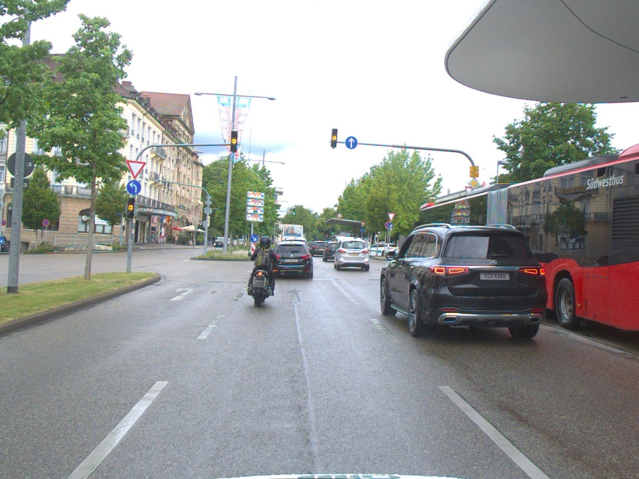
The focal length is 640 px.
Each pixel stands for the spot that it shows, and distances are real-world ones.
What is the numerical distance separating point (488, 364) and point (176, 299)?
9415 millimetres

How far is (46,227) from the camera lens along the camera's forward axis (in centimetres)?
5970

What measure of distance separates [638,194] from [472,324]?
316cm

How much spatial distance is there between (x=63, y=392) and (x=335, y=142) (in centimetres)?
2400

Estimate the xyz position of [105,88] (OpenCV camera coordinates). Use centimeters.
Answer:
(-702, -474, 2110)

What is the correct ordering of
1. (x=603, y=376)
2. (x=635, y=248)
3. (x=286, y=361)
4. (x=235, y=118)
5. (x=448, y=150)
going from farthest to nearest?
1. (x=235, y=118)
2. (x=448, y=150)
3. (x=635, y=248)
4. (x=286, y=361)
5. (x=603, y=376)

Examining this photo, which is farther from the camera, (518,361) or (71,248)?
(71,248)

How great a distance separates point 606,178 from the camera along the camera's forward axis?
10.8 metres

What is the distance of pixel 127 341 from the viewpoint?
9.42 meters

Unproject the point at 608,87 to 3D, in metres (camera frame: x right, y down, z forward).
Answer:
(10.62, -5.33, 23.78)

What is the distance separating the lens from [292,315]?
44.0ft

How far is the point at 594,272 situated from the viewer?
11068mm

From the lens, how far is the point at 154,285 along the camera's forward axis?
69.3ft

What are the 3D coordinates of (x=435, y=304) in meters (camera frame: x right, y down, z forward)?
(1.70, 0.91, 9.53)

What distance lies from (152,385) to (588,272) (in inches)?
312

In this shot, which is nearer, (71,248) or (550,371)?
(550,371)

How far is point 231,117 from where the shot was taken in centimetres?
5022

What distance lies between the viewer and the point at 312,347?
933 cm

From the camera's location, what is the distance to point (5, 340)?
9573 mm

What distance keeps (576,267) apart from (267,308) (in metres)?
6.53

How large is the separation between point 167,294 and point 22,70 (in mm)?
7057

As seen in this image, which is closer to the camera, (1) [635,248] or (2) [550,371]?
(2) [550,371]

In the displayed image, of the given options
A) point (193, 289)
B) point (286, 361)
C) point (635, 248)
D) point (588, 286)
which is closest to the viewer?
point (286, 361)
